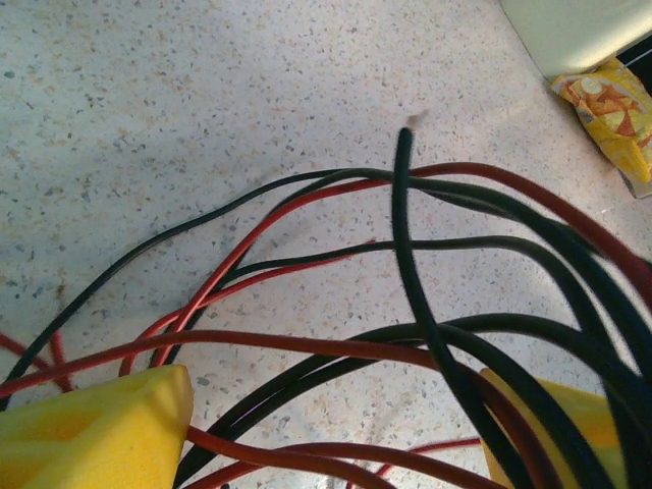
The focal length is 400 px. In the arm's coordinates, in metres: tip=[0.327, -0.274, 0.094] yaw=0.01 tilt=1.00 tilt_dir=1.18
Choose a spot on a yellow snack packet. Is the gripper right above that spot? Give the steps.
Yellow snack packet: pixel (612, 102)
Where the gripper would land: (227, 399)
Offset right in the picture: about 0.338 m
Offset up in the picture: about 0.275 m
Picture right, in the arm's axes = (cos(yaw), sin(yaw)) = (cos(0.01), sin(0.01)) = (1.000, 0.010)
Picture up, in the arm's axes = (-sin(yaw), cos(yaw)) = (-0.010, 1.000)
Move = offset right * picture right + offset up * picture up = 0.338 * (1.000, 0.010) + 0.275 * (-0.010, 1.000) = (0.335, 0.278) m
Goal = tip + move = (0.327, -0.274) + (0.335, 0.278) = (0.662, 0.004) m
Distance to move = sqrt(0.335^2 + 0.278^2) = 0.435 m
Lined up (within 0.02 m)? 0.435 >= 0.02, so no
